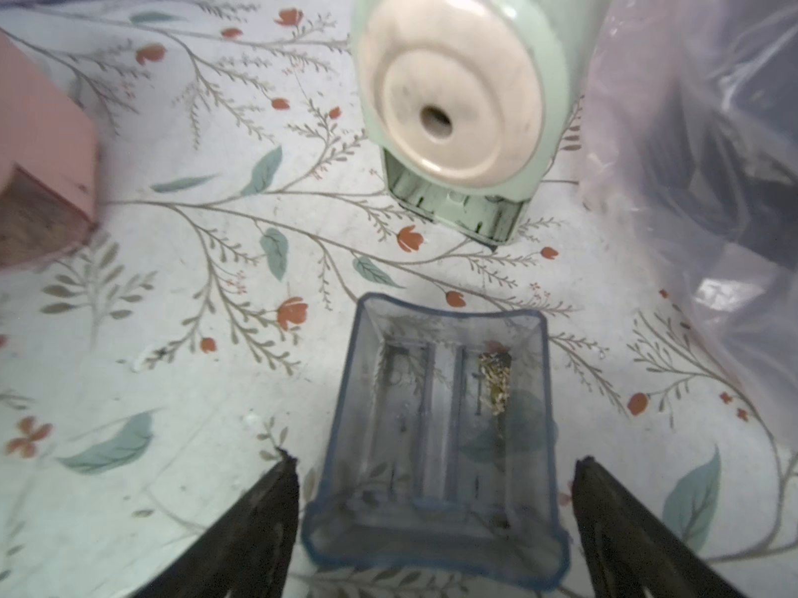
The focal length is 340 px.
Query: Looking at the image, how far left or right of the fingertips is the green sharpener seen at <456, 103>?
Result: The lateral offset of the green sharpener seen at <456, 103> from the gripper fingertips is 0.3 cm right.
Query: The shavings seen at <497, 377>: left or right of the hand?
Result: Aligning the TCP with the shavings seen at <497, 377> requires a shift to the right.
Query: What is the up/down distance the TCP must travel in the tool frame to align with the green sharpener seen at <456, 103>?
Result: To bring the jaws onto the green sharpener seen at <456, 103> vertically in the wrist view, the gripper should travel 9.0 cm up.
Query: Tell me the along-axis distance from the gripper's tips to the green sharpener seen at <456, 103>.
Result: Measured along the approach axis, the fingertips are short of the green sharpener seen at <456, 103> by 2.3 cm.
Query: Fingertips: closer than 4 cm to the tray seen at <437, 435>? Reply YES or NO.
Result: YES
